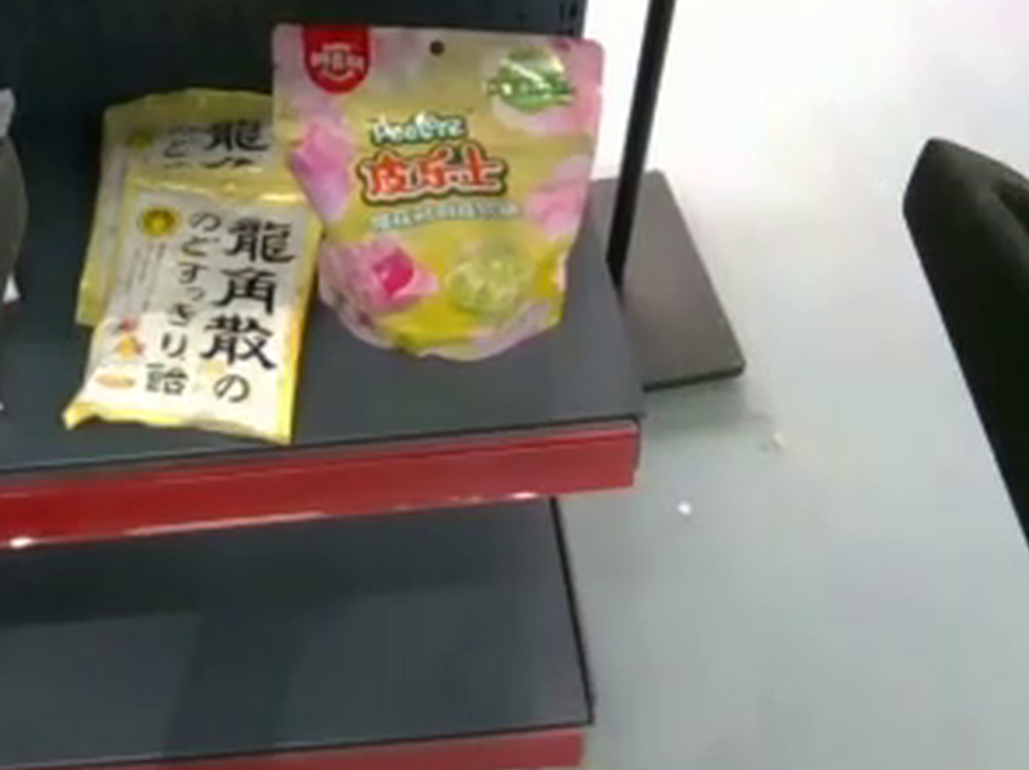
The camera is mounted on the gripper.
For a two-finger grasp, how wide is the snack bags?
1) 8cm
2) 12cm
Answer: 2) 12cm
